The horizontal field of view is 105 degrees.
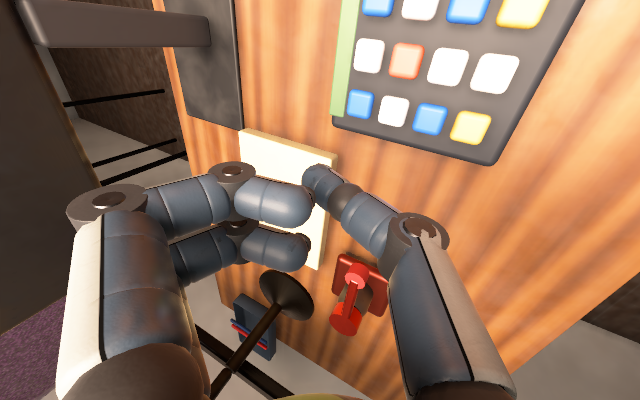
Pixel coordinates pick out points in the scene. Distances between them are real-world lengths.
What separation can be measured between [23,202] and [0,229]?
0.028 metres

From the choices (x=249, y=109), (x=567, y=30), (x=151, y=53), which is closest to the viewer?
(x=567, y=30)

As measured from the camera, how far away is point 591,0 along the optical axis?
0.591 ft

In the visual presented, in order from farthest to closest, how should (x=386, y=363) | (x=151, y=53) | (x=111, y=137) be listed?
(x=111, y=137), (x=151, y=53), (x=386, y=363)

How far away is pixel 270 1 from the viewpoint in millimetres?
287

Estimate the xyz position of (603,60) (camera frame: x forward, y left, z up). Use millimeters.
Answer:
(191, -219, 108)

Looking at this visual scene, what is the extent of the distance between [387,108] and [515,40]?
0.348 ft

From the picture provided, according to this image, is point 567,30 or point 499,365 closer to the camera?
point 499,365

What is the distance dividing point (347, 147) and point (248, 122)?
0.169 metres

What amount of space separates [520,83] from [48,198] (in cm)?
44.9

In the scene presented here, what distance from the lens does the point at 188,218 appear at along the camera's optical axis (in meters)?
0.074

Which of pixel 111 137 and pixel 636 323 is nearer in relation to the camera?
pixel 636 323

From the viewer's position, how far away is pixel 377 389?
0.589 meters

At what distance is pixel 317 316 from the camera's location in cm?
56.2

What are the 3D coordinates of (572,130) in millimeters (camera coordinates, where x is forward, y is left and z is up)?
(218, -222, 61)

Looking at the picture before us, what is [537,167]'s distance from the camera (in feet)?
0.793

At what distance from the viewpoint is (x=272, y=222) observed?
8.2cm

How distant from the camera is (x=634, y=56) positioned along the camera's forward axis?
0.600 feet

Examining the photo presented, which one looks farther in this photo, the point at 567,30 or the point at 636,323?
the point at 636,323

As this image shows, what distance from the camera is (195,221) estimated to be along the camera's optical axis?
7.6 cm

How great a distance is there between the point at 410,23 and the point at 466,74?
0.066 meters

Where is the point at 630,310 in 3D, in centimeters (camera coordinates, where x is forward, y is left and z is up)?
(93.4, -117.3, -41.7)

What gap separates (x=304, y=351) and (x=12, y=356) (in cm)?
55.3
